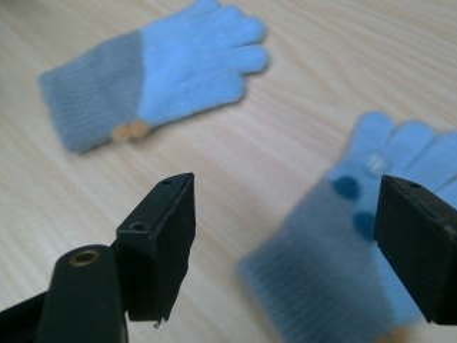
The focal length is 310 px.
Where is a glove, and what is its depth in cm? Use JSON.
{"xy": [163, 73], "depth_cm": 18.1}
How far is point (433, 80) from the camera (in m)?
0.181
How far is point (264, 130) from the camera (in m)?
0.176
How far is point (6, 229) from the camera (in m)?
0.161
